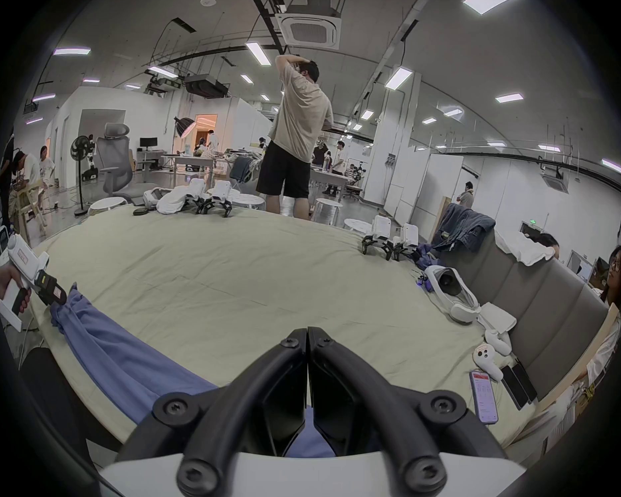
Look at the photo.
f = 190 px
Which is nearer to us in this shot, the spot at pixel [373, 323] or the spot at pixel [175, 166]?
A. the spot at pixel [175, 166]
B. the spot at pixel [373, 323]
B. the spot at pixel [373, 323]
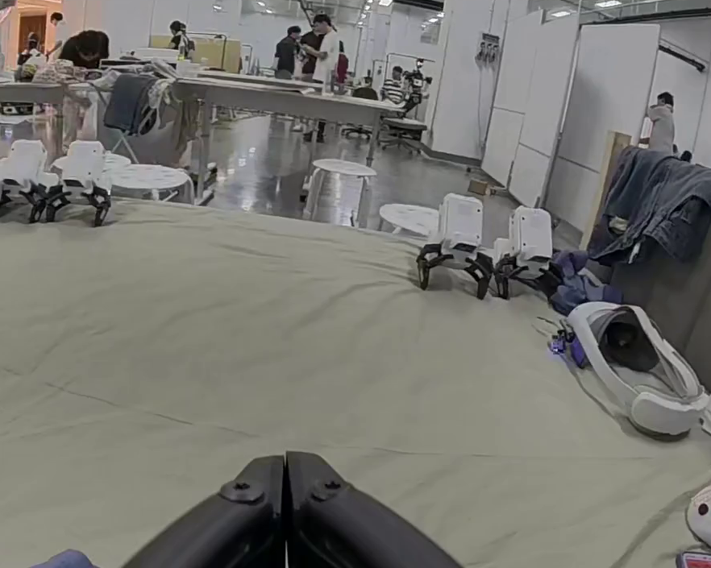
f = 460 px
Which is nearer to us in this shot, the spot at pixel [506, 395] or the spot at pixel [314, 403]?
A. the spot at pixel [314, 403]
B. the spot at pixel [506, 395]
A. the spot at pixel [314, 403]
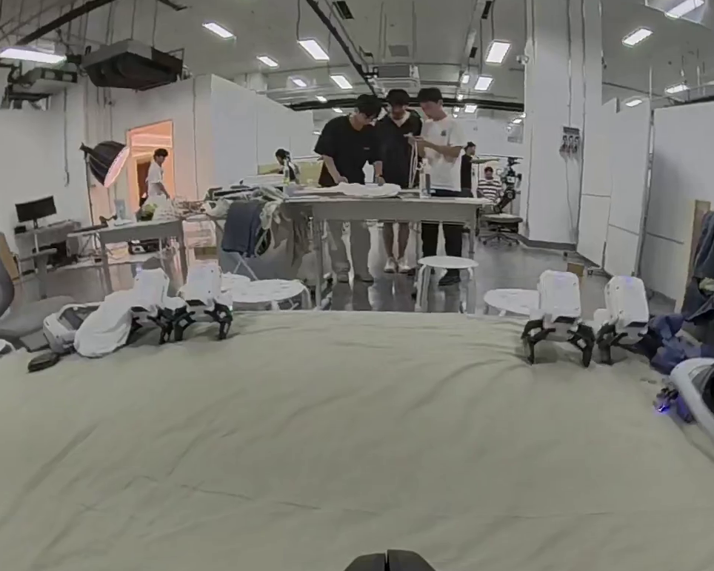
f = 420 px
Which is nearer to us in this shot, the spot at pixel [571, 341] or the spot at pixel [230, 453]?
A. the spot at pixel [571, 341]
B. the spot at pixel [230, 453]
B. the spot at pixel [230, 453]
